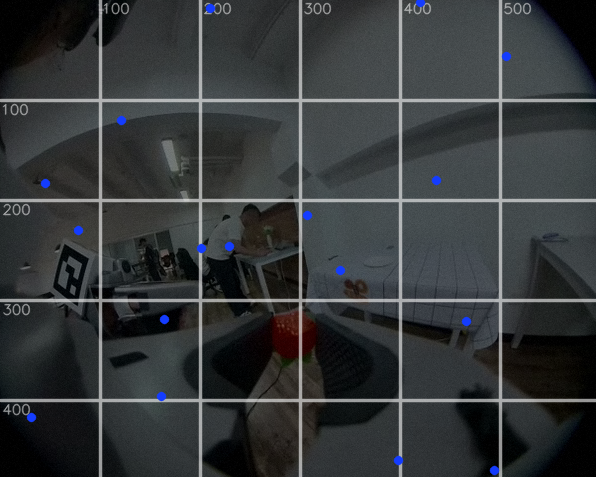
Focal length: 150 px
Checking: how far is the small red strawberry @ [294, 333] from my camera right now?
About 0.10 m.
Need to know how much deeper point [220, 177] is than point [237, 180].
About 0.64 m.
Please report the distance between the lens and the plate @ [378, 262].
About 0.70 m.
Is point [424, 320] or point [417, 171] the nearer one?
Point [424, 320].
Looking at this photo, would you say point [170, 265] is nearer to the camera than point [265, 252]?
Nope.
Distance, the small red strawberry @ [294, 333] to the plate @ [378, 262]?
About 0.73 m.
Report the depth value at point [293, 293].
About 2.21 m.
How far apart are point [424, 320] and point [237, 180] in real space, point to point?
About 4.41 m.
